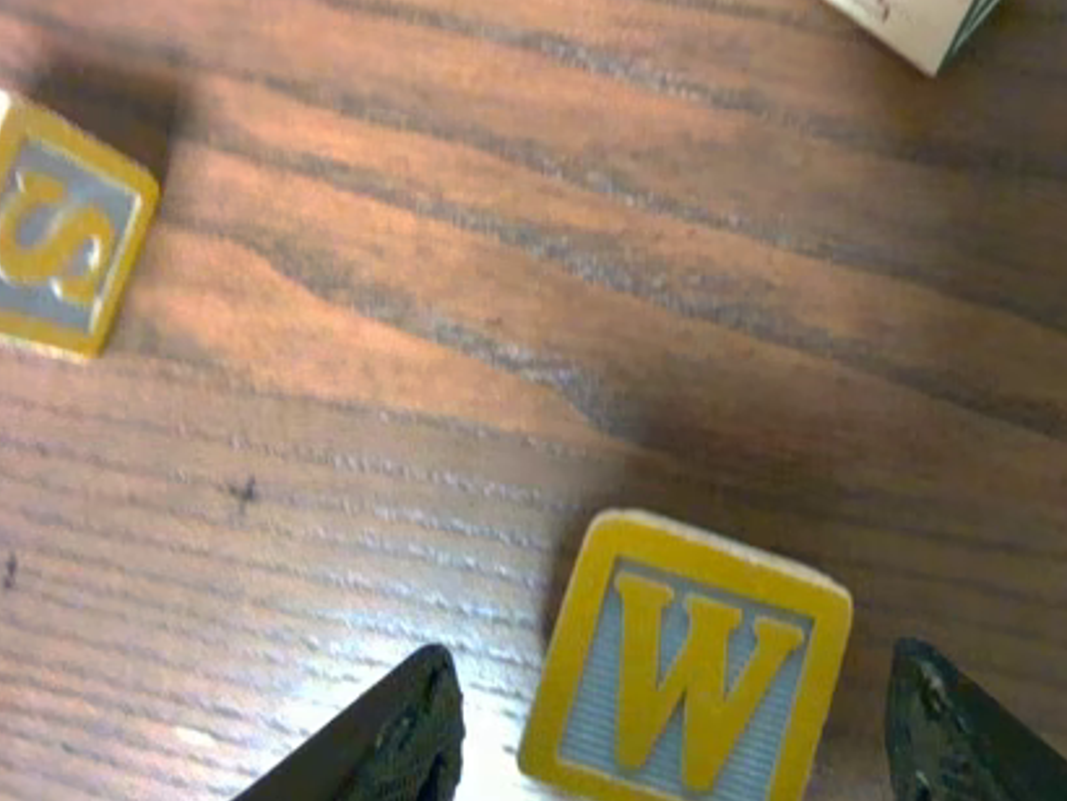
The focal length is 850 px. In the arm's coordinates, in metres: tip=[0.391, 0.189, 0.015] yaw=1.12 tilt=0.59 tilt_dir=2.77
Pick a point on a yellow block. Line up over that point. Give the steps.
Yellow block: at (703, 628)
Where the gripper would land: (656, 716)
Gap right in the picture ≈ 0.006 m
Gap up in the picture ≈ 0.011 m
Picture right, in the arm's axes = (cos(yaw), sin(yaw)) = (cos(1.12), sin(1.12)) = (0.436, 0.900)
Picture up, in the arm's axes = (-sin(yaw), cos(yaw)) = (-0.900, 0.436)
Move = gap right · picture right + gap up · picture up = 0.006 · (0.436, 0.900) + 0.011 · (-0.900, 0.436) = (-0.007, 0.010) m
Goal = tip + move = (0.391, 0.189) + (-0.007, 0.010) = (0.384, 0.199) m
Distance to move = √((-0.007)² + 0.010²) = 0.012 m
Lined up to begin with (within 0.02 m)? 0.012 < 0.02, so yes
